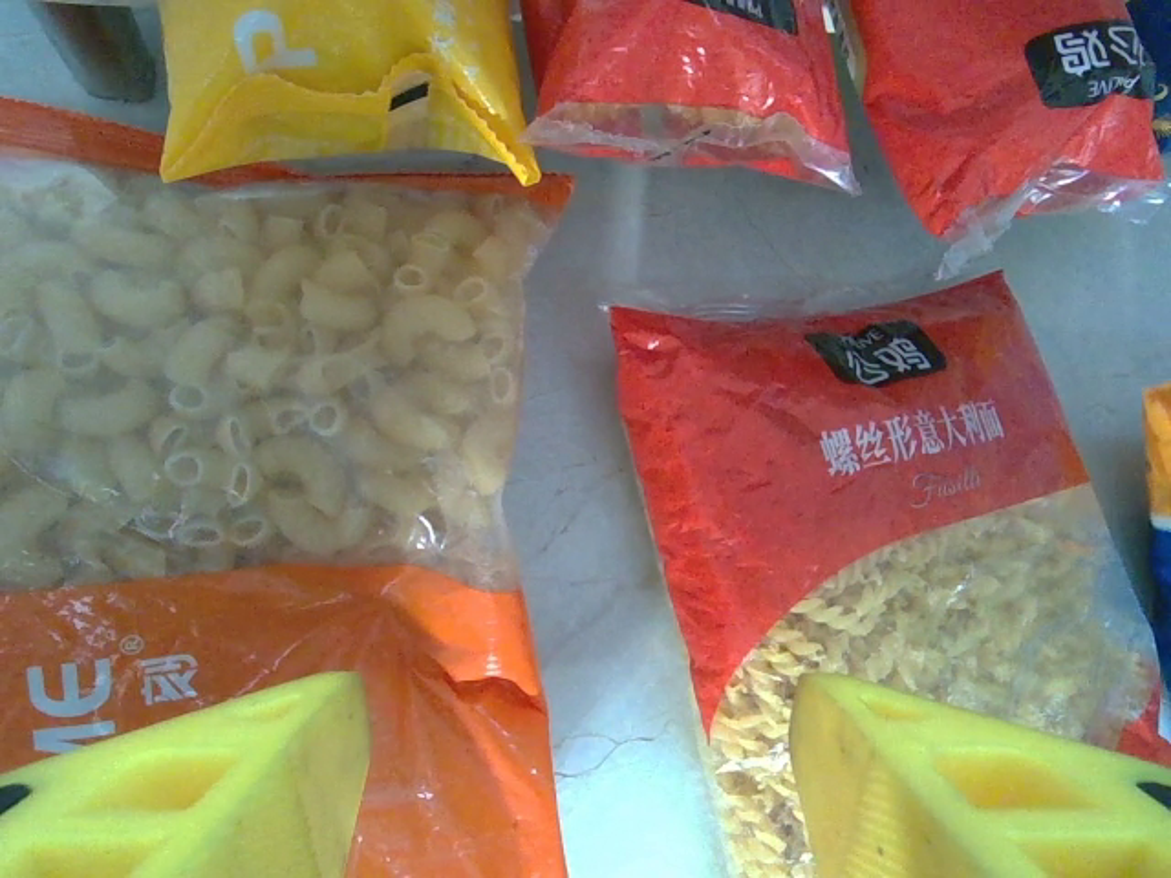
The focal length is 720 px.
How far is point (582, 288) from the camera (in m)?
0.248
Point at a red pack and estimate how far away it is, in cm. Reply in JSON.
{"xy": [725, 86], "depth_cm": 16.0}
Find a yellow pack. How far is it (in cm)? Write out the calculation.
Location: (275, 81)
Endpoints: (171, 92), (518, 92)
Span in pixels = 518 - 171 = 347 px
Real span ≈ 6.9 cm
Depth = focal length × real span / span in pixels = 720 × 6.9 / 347 = 14.3 cm
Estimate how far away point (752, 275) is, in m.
0.268
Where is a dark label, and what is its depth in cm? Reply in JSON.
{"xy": [891, 352], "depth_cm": 22.9}
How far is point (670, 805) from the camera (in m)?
0.219
